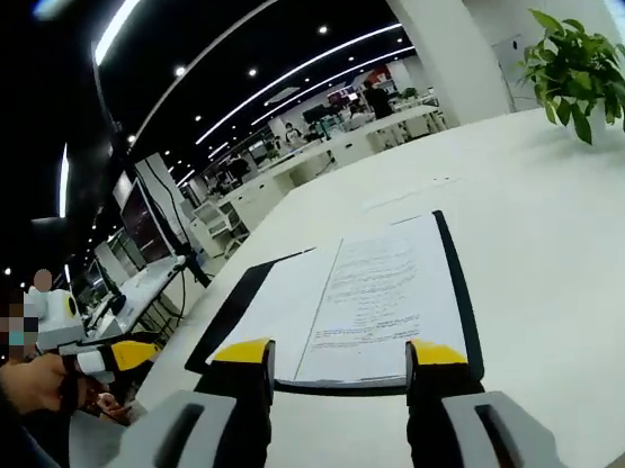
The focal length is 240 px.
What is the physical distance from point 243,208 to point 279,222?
2.254 metres

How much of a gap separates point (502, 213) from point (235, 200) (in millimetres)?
2978

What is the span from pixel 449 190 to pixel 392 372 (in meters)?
0.394

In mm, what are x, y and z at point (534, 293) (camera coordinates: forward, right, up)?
(161, 230, -61)

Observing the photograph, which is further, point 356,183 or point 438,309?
point 356,183

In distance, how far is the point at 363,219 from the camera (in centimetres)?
52.0

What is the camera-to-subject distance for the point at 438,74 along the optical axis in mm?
1906

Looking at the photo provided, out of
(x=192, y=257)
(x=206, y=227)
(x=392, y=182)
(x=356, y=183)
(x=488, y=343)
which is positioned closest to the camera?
(x=488, y=343)

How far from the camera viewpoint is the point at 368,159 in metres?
1.029

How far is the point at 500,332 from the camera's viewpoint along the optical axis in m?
0.159

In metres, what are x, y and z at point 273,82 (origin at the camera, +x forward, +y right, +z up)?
(4.480, -0.952, 3.369)

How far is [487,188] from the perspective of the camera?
36.5cm

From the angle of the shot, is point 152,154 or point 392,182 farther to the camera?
point 152,154

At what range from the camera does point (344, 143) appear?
229.8cm

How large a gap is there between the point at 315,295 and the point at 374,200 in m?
0.325

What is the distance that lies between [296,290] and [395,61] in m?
7.251

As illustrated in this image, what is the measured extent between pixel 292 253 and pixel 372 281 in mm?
273

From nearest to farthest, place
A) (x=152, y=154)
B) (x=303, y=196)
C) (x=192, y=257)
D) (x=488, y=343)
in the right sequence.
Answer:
(x=488, y=343) → (x=192, y=257) → (x=303, y=196) → (x=152, y=154)

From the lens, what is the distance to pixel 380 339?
0.227 meters

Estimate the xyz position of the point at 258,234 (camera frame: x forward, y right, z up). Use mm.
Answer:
(859, -199, -1)

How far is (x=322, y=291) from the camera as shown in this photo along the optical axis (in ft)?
1.168

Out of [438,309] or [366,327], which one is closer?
[438,309]

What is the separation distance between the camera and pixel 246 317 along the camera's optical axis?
1.357 ft
